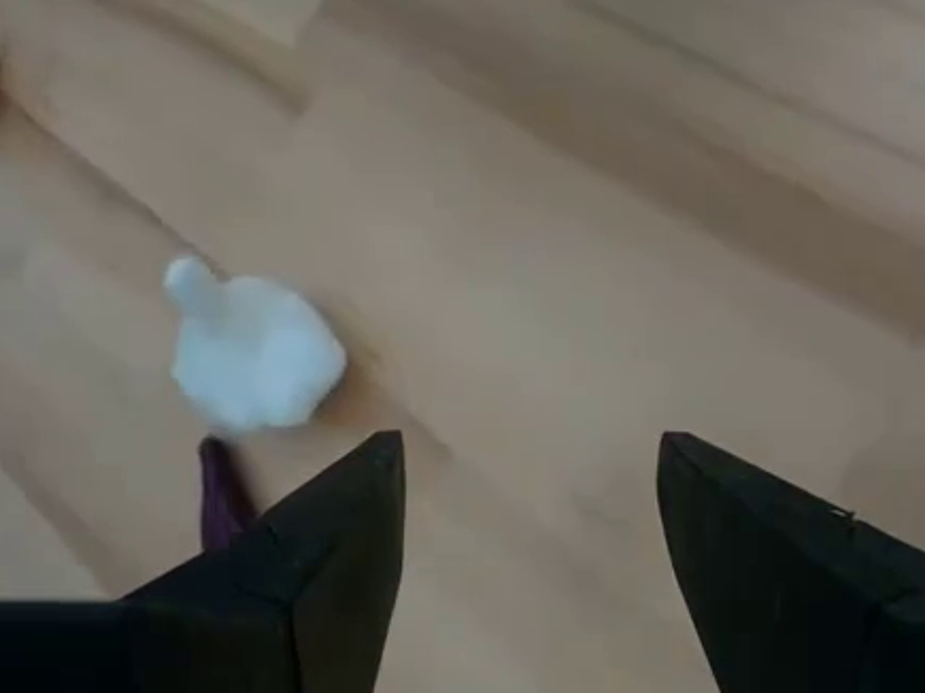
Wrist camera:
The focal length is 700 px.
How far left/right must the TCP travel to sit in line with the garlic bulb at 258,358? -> Left 83 millimetres.
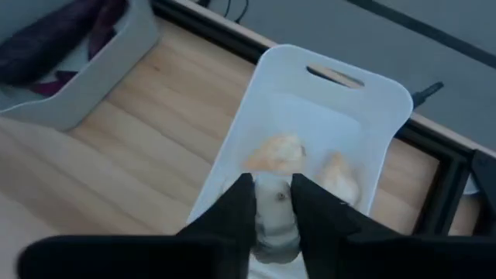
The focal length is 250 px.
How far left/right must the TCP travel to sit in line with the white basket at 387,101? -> Right 115 millimetres.
